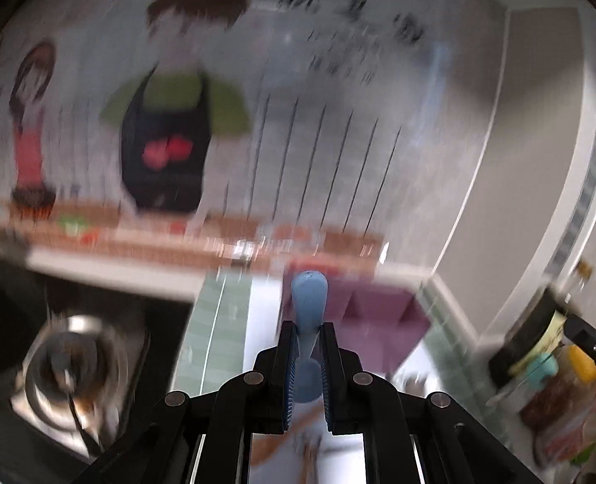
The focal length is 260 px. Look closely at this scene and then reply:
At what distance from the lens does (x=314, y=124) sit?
0.345 metres

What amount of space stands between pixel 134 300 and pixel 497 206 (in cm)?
61.6

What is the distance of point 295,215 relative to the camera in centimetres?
41.4

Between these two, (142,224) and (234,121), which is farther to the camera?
(142,224)

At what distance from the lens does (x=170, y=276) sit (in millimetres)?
413

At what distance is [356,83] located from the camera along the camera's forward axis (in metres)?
0.315

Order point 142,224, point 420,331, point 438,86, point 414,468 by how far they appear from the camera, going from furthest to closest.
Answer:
point 142,224 → point 438,86 → point 420,331 → point 414,468

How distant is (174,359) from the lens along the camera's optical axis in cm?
27.1

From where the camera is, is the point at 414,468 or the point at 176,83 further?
the point at 176,83

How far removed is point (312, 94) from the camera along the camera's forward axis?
32.3 centimetres

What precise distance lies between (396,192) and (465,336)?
0.278m

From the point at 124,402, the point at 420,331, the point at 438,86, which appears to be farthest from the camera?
the point at 438,86

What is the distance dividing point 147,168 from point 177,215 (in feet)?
0.320

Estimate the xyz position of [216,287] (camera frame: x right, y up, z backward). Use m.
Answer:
(-0.137, -0.075, -0.411)

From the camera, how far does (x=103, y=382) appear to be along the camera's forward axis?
0.203 meters

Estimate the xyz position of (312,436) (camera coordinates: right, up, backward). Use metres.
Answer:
(0.015, -0.215, -0.223)

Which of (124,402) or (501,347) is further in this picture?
(501,347)

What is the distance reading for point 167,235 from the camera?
412 millimetres

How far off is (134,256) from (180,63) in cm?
34.5

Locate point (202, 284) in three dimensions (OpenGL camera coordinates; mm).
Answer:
(-164, -70, -413)

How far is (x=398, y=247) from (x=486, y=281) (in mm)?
181

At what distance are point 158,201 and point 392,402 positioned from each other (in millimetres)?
432

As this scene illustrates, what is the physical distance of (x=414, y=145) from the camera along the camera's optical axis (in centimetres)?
36.4
